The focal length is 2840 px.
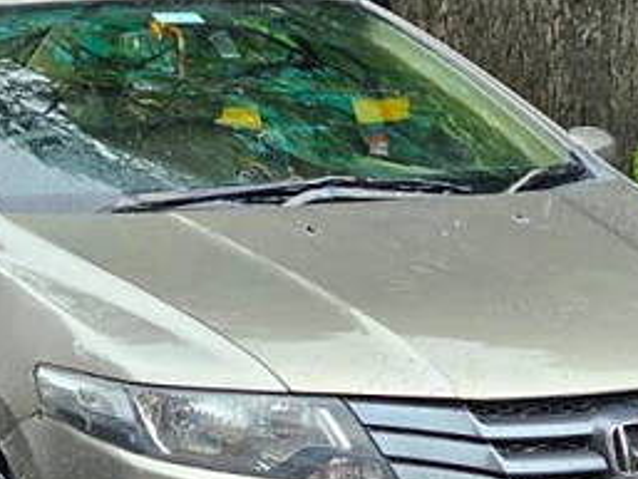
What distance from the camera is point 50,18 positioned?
662 centimetres

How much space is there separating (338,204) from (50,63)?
0.81 m

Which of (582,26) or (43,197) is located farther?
(582,26)

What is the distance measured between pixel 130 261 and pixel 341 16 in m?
1.64

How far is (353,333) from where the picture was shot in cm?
530

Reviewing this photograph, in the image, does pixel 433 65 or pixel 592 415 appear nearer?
pixel 592 415

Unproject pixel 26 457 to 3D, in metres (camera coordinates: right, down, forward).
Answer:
(-0.56, 0.41, 5.37)

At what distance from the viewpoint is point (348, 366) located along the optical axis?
5.20 metres

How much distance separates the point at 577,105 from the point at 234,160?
7.33 metres

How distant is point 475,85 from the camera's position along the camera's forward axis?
6.97 m

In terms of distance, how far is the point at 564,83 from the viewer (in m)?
13.6

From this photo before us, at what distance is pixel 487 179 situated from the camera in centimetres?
643

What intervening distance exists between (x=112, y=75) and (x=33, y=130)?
31cm

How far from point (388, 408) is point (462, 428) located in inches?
5.5

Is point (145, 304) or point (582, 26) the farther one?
point (582, 26)

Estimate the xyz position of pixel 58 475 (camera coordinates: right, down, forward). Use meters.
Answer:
(-0.49, 0.44, 5.27)

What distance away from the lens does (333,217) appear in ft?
19.6

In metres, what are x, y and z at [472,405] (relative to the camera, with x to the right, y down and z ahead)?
(0.28, 0.30, 5.16)

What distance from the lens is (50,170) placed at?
6086mm

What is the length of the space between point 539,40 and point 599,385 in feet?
28.4

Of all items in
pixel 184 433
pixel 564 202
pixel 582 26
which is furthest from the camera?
pixel 582 26

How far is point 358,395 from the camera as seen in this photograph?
5154mm

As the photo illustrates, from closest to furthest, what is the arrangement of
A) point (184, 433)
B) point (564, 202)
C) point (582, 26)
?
point (184, 433), point (564, 202), point (582, 26)
